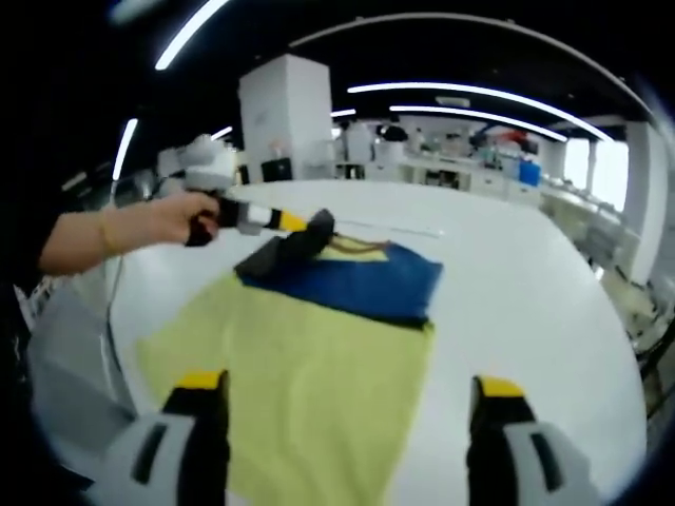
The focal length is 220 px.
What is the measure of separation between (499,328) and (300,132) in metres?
3.041

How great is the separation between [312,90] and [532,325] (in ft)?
11.440

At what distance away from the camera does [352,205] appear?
697mm

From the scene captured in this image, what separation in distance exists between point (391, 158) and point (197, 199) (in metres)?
2.371

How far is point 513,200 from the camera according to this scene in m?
1.694

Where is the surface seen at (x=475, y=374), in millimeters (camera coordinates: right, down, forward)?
(128, 101, 176)

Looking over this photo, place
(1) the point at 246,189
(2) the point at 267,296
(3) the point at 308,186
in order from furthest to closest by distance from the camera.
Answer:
(1) the point at 246,189, (3) the point at 308,186, (2) the point at 267,296

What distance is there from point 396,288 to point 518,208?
0.810 metres

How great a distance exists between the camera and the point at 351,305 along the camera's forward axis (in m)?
0.278

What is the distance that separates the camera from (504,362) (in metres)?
0.180

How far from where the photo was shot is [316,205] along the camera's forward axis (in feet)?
2.419

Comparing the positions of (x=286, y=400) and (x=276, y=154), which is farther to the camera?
(x=276, y=154)

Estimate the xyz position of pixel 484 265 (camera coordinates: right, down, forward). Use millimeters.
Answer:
(250, -15, 345)

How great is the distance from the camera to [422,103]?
4.573 meters

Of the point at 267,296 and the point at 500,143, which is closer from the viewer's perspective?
the point at 267,296

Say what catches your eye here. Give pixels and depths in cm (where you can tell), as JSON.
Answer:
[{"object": "black sleeve", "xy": [272, 258]}, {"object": "thin pale strip", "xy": [394, 228], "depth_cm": 50.6}, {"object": "blue chest band", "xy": [364, 278]}, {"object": "white table", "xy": [527, 316], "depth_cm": 22.7}, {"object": "white pillar", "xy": [280, 116], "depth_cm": 223.9}]

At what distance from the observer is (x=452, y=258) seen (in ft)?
1.215

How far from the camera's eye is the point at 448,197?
30.20 inches
